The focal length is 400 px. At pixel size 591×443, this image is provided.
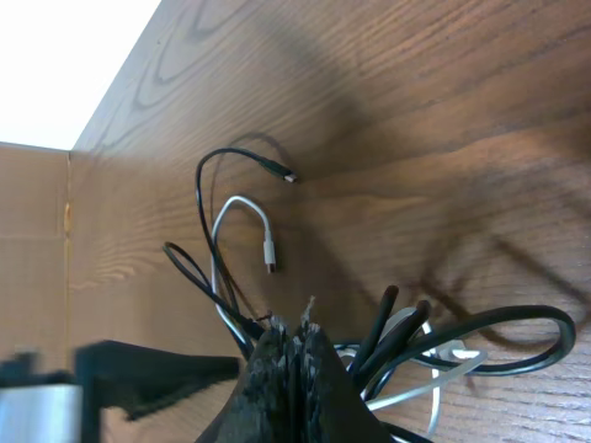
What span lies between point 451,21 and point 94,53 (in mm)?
611

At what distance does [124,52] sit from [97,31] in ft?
0.18

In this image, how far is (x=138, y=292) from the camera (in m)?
0.54

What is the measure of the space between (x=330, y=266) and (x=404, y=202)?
6.7 cm

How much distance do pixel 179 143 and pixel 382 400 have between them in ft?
1.14

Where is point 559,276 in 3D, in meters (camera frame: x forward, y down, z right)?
(0.157, 0.021, 0.103)

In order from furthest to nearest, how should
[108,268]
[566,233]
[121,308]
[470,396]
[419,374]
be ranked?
1. [108,268]
2. [121,308]
3. [419,374]
4. [470,396]
5. [566,233]

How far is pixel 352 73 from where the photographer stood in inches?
9.69

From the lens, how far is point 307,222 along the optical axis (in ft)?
0.90

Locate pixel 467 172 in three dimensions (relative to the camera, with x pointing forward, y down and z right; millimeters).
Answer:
(188, -23, 80)

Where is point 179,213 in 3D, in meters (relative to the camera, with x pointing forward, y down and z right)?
(0.444, -0.009, -0.130)

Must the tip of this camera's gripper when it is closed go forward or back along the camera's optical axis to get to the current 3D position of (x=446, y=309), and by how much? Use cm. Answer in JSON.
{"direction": "forward", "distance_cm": 9.9}

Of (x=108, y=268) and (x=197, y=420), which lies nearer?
(x=197, y=420)

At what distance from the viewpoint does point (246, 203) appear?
0.33m

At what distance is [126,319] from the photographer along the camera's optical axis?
0.58 m

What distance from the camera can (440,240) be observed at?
19.7 cm

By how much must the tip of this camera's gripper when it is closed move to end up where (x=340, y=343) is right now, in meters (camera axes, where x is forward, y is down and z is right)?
(0.151, 0.041, 0.030)

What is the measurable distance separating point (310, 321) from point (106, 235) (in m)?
0.54

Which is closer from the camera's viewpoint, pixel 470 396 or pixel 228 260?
pixel 470 396

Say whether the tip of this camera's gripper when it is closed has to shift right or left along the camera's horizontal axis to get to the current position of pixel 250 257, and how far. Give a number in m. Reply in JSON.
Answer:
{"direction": "left", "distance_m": 0.035}

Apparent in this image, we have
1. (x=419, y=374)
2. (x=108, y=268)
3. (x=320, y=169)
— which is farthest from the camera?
(x=108, y=268)

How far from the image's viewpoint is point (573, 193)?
0.15 m

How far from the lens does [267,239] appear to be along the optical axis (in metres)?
0.30

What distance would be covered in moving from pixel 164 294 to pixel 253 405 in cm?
43.7

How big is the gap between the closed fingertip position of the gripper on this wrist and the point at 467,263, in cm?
12.3

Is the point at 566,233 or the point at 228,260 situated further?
the point at 228,260

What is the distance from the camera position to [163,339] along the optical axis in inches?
18.39
